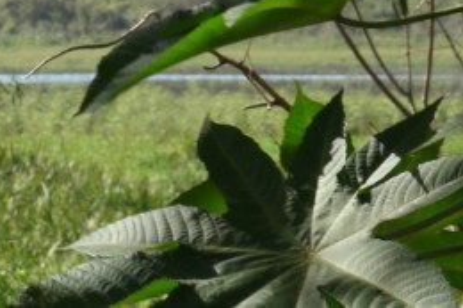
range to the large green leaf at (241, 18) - 127.9 centimeters
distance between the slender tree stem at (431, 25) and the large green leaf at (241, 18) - 98.8 centimeters
